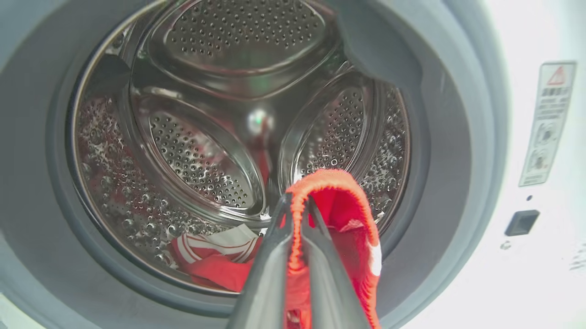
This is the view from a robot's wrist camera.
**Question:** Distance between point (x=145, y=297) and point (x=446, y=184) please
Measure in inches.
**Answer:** 9.2

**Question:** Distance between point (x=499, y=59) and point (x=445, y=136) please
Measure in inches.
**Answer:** 1.7

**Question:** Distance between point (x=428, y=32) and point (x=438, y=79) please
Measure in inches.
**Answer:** 0.9

